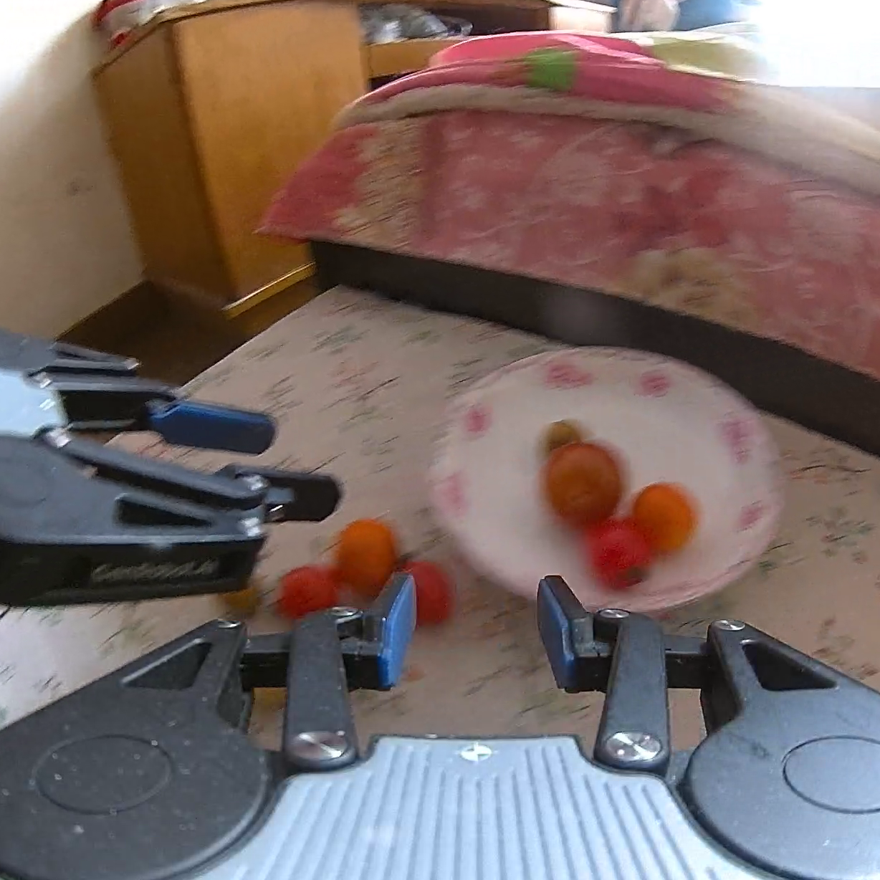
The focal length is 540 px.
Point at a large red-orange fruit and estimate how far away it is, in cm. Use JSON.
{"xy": [582, 484], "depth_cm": 24.5}
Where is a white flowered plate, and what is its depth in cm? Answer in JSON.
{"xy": [743, 425], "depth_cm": 27.5}
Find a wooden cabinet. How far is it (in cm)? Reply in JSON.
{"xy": [234, 131], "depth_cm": 65.1}
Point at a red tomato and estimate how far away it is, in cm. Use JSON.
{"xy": [619, 554], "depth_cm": 22.3}
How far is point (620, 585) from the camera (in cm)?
22.4
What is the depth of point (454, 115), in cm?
35.6
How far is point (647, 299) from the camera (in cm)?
32.9
